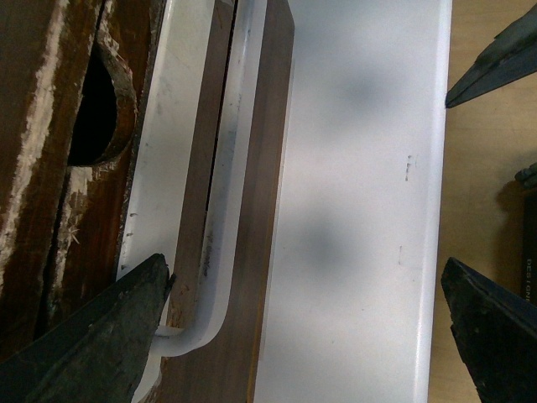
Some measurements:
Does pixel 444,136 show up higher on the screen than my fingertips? Yes.
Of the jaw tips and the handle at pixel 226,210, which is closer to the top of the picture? The handle at pixel 226,210 is closer to the top edge than the jaw tips.
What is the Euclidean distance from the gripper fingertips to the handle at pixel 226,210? 0.031 meters away.
